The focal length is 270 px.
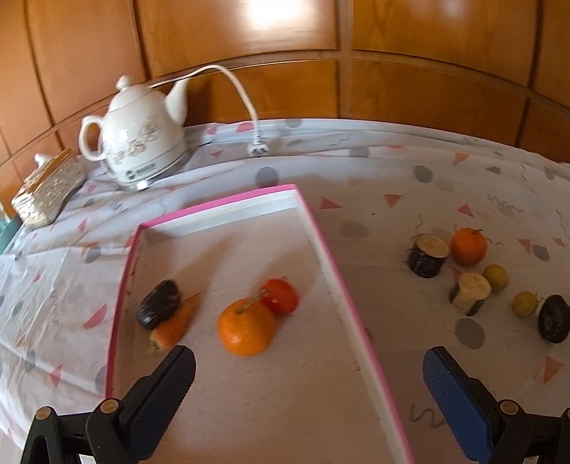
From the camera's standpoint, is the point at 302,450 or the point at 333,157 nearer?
the point at 302,450

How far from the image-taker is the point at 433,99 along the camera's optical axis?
41.0 cm

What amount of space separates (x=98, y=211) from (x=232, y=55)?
355 mm

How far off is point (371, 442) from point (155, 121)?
482 millimetres

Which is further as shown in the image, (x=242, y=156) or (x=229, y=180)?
(x=242, y=156)

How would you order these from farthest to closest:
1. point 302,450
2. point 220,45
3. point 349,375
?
point 220,45 > point 349,375 > point 302,450

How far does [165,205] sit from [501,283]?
40.4cm

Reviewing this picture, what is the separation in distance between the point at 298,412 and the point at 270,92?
491 millimetres

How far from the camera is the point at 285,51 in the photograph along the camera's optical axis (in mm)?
412

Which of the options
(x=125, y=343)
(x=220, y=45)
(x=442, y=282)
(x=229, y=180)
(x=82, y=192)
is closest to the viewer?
(x=125, y=343)

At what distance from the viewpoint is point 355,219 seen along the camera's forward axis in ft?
0.97

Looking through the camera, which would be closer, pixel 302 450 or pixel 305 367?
pixel 302 450

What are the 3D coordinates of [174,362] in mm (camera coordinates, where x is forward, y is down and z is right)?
(88, 47, -43)

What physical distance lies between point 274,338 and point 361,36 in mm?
469

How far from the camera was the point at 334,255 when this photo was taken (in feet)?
0.84

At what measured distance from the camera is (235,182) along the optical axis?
0.35m

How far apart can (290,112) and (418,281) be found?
0.39m

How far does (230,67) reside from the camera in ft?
1.45

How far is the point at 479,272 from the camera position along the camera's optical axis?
0.737 ft

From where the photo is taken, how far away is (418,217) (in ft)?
0.97

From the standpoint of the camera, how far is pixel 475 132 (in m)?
0.42

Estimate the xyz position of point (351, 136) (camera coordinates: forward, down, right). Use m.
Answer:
(0.440, -0.166, 0.110)

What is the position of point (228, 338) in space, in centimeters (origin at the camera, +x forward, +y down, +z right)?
(17.1, 7.0, -3.9)
